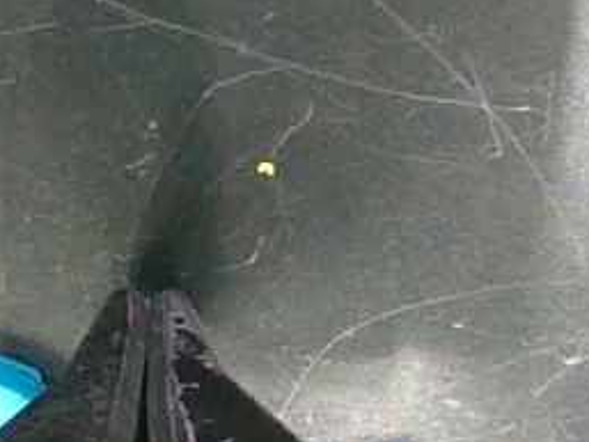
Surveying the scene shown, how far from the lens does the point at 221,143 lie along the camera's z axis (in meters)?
0.143

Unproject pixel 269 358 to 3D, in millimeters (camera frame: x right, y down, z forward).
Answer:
(-4, 21, 156)

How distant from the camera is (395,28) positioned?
0.445ft

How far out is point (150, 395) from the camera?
0.346 feet

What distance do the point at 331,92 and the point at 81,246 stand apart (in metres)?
0.045

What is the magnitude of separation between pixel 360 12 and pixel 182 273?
1.87 inches

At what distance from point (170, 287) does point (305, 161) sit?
0.096 feet

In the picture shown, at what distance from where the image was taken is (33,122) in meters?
0.144

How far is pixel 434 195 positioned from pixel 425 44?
2.2cm

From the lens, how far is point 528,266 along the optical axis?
0.483 ft

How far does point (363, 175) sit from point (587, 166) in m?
0.030

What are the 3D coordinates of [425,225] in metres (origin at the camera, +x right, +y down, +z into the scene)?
(0.018, 0.001, 0.146)

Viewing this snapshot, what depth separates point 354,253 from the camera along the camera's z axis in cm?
14.8

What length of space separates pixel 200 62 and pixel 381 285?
4.2 cm

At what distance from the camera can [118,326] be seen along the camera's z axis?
0.124 m

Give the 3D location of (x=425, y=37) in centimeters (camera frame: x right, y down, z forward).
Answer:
(1.7, -2.5, 13.6)

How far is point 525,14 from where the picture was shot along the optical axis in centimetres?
13.4

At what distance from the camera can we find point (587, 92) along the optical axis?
0.450 feet
